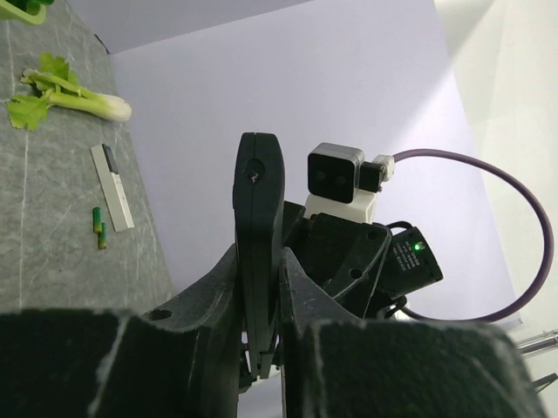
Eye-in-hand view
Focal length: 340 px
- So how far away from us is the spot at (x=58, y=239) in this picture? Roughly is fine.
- 41 centimeters.
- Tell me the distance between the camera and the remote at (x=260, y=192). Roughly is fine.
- 9 centimeters.
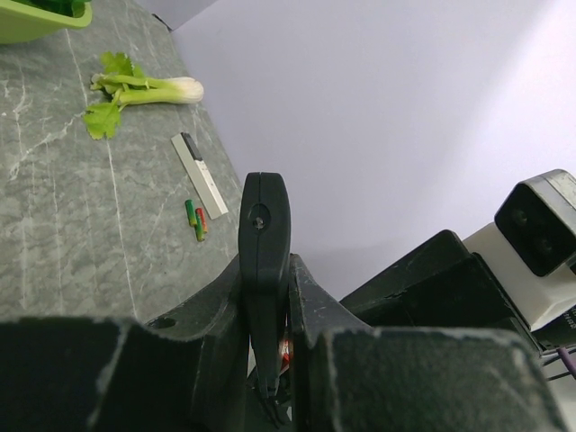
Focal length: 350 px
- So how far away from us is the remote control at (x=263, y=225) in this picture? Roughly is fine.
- 9 centimeters.
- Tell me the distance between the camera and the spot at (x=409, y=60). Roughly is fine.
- 75 centimeters.
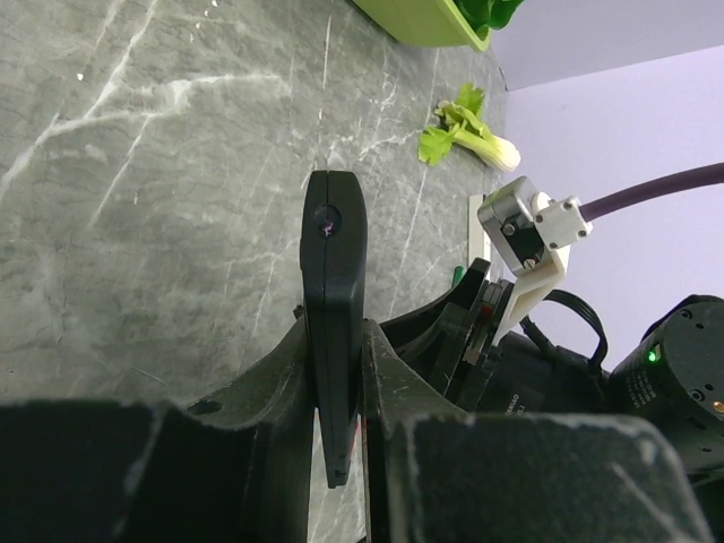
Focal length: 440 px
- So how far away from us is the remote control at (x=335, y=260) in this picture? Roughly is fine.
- 9 centimeters.
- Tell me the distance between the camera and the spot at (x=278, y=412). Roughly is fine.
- 7 centimeters.
